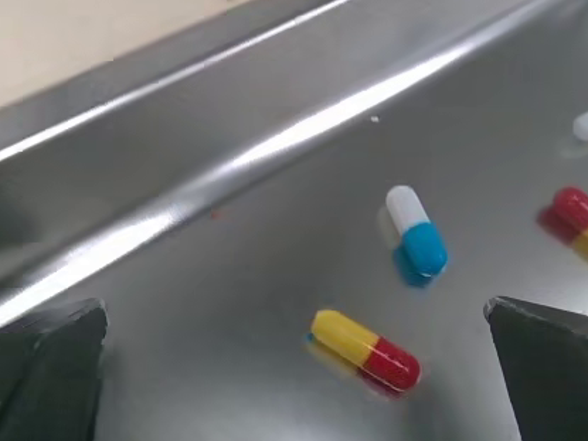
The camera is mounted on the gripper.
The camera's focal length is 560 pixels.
The red-yellow capsule seen at (366, 352) is at a depth of 10.9 cm.
In camera coordinates, point (471, 187) has a depth of 14.1 cm.
Of point (575, 291) and point (363, 419), the one farther from the camera is point (575, 291).
The blue-white capsule seen at (415, 231) and the red-yellow capsule seen at (366, 352) sit about 3.0 cm from each other.
The depth at the blue-white capsule seen at (415, 231) is 12.4 cm.
The real-world distance between point (471, 187) and point (363, 419) is approximately 6.6 cm.
Point (150, 173) appears at a camera distance of 12.2 cm.
Point (97, 392) sits 9.9 cm from the camera.
